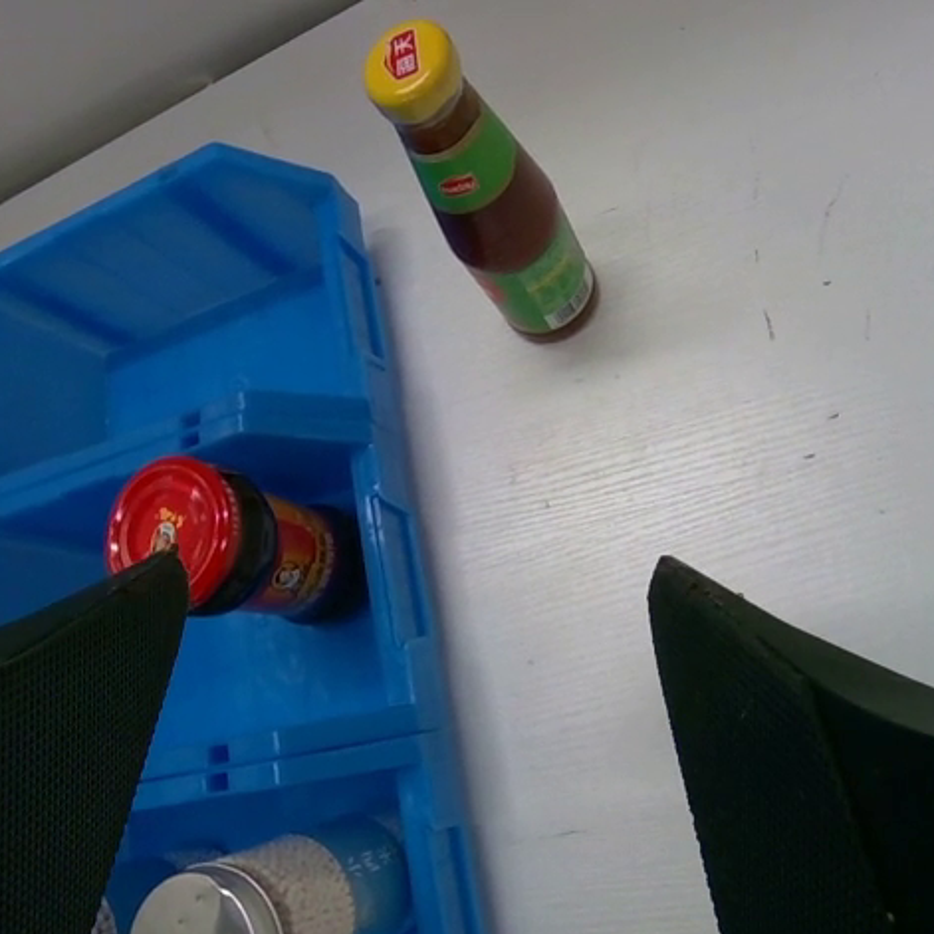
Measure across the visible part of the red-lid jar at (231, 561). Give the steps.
Actual span ≈ 5.4 cm
Edges: (211, 613), (260, 492)
Span in pixels = √((260 - 211)² + (613 - 492)²) = 131 px
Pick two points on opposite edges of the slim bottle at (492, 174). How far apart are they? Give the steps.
Actual span ≈ 4.2 cm
Edges: (433, 206), (528, 155)
Span in pixels = √((528 - 433)² + (206 - 155)²) = 108 px
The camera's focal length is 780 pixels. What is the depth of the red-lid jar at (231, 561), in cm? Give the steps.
Distance from the camera = focal length · actual span / span in pixels = 780 · 5.4 / 131 = 32.2 cm
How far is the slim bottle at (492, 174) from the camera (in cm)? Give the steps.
Distance from the camera = focal length · actual span / span in pixels = 780 · 4.2 / 108 = 30.3 cm
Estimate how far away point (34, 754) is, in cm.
9.6
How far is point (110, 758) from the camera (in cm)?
11.8
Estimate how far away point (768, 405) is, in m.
0.372
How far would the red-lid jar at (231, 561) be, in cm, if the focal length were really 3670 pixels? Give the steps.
Distance from the camera = focal length · actual span / span in pixels = 3670 · 5.4 / 131 = 151.3 cm
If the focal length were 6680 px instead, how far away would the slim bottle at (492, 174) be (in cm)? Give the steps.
Distance from the camera = focal length · actual span / span in pixels = 6680 · 4.2 / 108 = 259.8 cm
